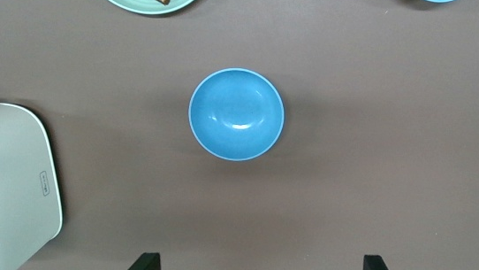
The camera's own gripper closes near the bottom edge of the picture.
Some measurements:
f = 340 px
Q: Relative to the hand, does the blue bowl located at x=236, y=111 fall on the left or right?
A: Left.
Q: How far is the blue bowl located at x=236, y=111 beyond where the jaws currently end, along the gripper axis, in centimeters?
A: 37.1 cm or so.
